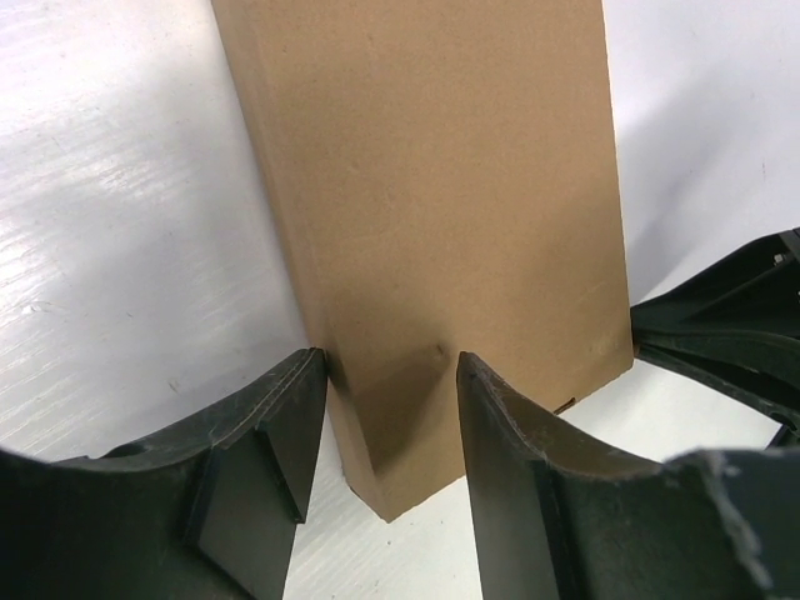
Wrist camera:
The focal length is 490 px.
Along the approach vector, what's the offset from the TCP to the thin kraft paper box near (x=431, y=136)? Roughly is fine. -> 50 mm or so.
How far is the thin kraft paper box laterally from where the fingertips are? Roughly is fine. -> Approximately 13 mm to the right.
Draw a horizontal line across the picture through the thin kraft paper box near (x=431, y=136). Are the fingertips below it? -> Yes.
